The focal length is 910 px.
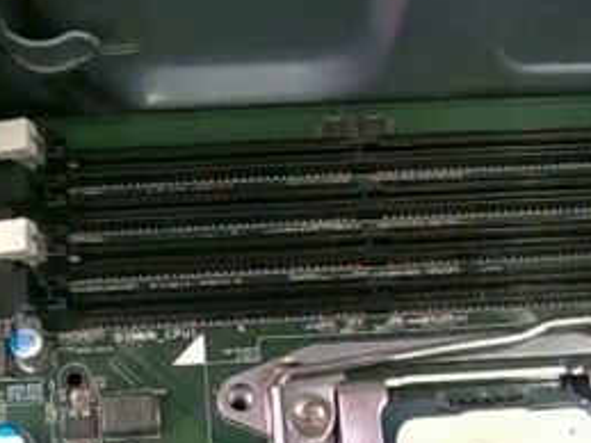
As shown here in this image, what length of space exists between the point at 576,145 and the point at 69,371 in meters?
0.12

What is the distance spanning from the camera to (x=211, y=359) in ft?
0.58

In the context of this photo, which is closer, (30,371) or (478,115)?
(30,371)

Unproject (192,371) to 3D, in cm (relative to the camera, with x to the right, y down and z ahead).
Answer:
(-2.0, 2.9, 17.5)

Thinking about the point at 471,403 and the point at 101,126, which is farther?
the point at 101,126

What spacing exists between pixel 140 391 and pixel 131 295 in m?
0.02

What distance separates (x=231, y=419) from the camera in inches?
6.73

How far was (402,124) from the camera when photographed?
0.655 ft

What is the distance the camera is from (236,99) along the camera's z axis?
19.8cm

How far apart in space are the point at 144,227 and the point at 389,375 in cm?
5.7

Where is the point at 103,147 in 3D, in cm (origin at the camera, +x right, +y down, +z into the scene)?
(-4.0, -1.5, 19.1)

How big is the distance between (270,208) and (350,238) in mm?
17

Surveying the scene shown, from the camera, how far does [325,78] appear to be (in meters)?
0.20

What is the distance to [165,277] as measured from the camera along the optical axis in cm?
18.2

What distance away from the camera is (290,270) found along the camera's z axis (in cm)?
18.5

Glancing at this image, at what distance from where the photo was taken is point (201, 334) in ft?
0.59

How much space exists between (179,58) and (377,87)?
0.140 ft

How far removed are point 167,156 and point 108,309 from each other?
3.4 cm

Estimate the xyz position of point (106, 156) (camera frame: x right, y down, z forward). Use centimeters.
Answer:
(-3.9, -1.3, 18.7)

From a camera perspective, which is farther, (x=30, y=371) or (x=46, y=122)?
(x=46, y=122)

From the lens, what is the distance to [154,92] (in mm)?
194
